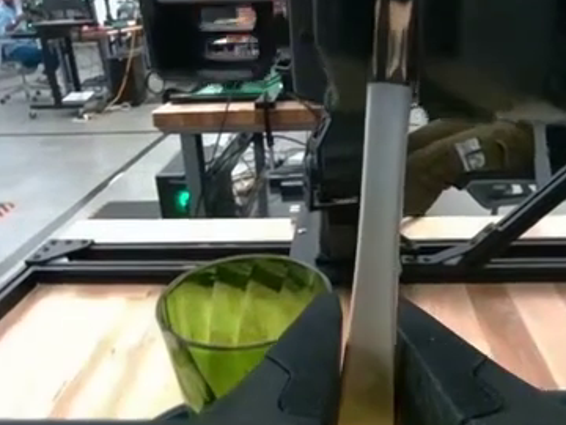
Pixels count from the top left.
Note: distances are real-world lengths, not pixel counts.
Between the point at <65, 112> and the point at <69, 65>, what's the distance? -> Roughly 47.7 centimeters.
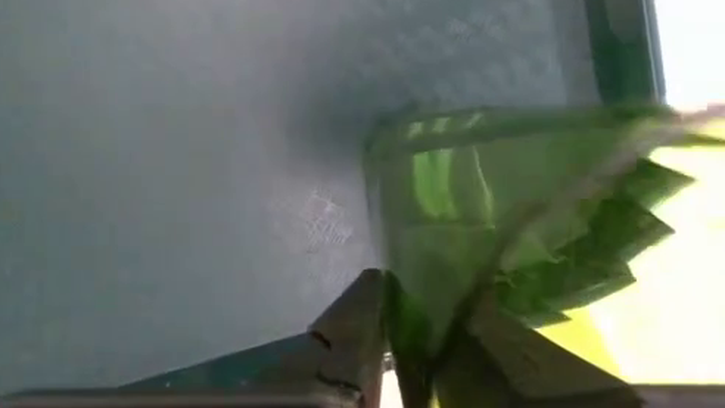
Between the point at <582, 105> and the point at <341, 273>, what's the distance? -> Roughly 13.4 centimeters.
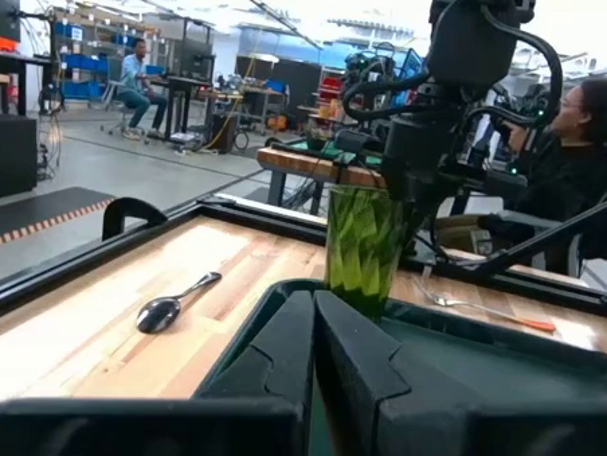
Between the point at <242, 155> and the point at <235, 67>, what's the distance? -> Roughly 108.5 centimeters.
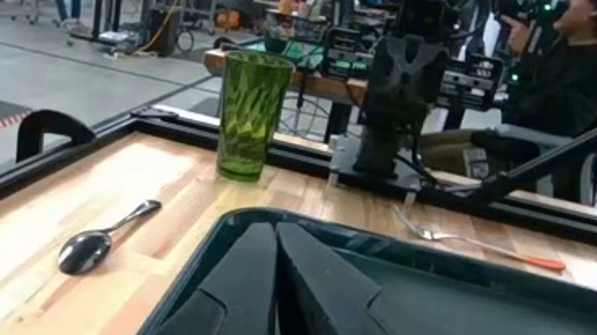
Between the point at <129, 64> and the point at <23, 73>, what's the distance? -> Roughly 117.2 centimeters.
